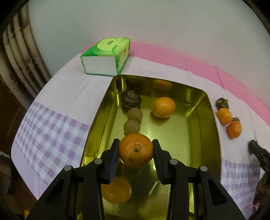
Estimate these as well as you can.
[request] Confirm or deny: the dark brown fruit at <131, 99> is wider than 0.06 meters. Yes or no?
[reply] no
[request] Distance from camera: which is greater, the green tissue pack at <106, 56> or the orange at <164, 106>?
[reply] green tissue pack
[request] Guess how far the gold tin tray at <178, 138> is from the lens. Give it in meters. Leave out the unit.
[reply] 0.162
